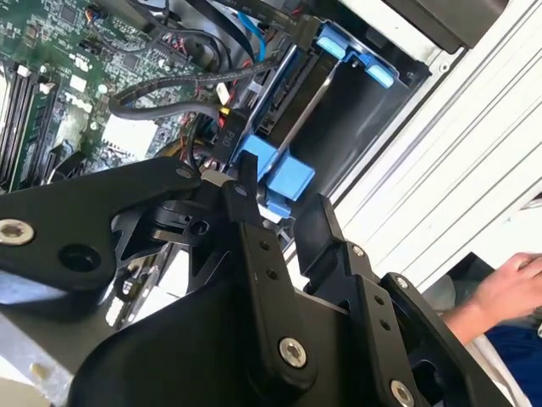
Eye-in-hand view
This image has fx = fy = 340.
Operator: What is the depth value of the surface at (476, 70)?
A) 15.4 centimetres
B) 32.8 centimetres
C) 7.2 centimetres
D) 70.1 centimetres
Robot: B
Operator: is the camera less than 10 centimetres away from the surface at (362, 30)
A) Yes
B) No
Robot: B
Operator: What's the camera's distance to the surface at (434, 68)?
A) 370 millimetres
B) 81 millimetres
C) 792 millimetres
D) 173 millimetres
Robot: D
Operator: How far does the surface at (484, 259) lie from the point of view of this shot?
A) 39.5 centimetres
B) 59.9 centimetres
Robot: B
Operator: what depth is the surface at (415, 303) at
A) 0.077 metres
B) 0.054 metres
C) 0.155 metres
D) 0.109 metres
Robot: D
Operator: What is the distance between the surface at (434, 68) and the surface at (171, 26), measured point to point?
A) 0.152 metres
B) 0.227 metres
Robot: B
